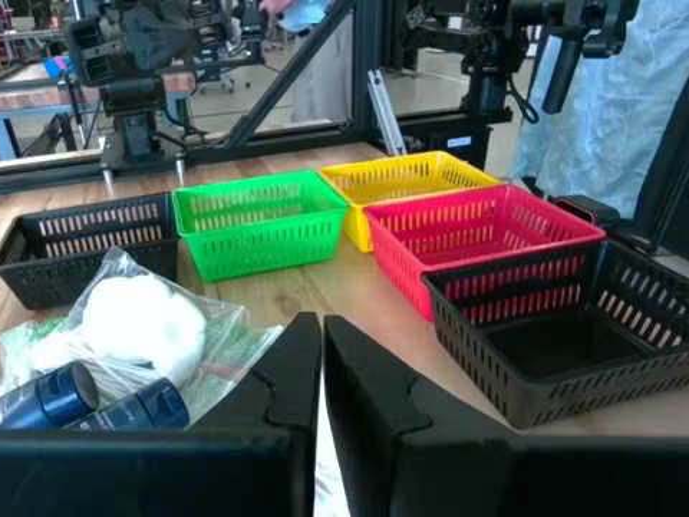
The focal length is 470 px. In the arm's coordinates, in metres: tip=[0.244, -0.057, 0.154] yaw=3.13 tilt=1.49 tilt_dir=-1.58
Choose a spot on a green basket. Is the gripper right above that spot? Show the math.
Green basket: at (261, 223)
Going straight down, the gripper lands: below the picture
Error right in the picture ≈ -0.030 m
Error up in the picture ≈ 0.287 m
Picture right, in the arm's axes = (cos(yaw), sin(yaw)) = (cos(3.13), sin(3.13)) = (-1.000, 0.012)
Picture up, in the arm's axes = (-sin(yaw), cos(yaw)) = (-0.012, -1.000)
Move = error right · picture right + error up · picture up = -0.030 · (-1.000, 0.012) + 0.287 · (-0.012, -1.000) = (0.027, -0.287) m
New position = tip + move = (0.244, -0.057) + (0.027, -0.287) = (0.271, -0.344) m
Length of the move = √(0.027² + (-0.287)²) = 0.288 m
Lined up (within 0.02 m)? 0.288 ≥ 0.02, so no
